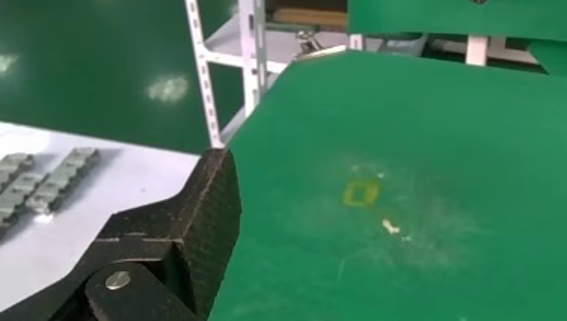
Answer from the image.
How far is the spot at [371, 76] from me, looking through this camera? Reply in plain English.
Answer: Close to 33.0 inches.
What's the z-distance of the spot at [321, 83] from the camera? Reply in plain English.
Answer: I'd say 32.6 inches.
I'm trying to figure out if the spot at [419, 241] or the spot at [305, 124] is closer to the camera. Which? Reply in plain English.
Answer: the spot at [419, 241]
